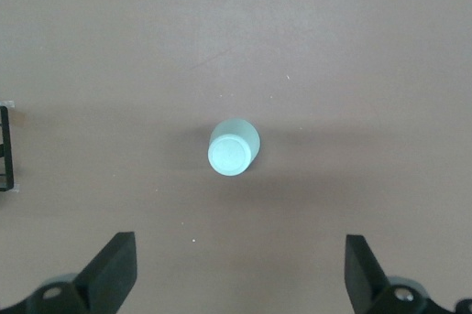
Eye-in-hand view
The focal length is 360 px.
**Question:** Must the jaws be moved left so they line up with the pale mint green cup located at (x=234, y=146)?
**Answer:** Yes

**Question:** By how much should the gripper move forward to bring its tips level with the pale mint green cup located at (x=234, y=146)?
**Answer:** About 29.7 cm

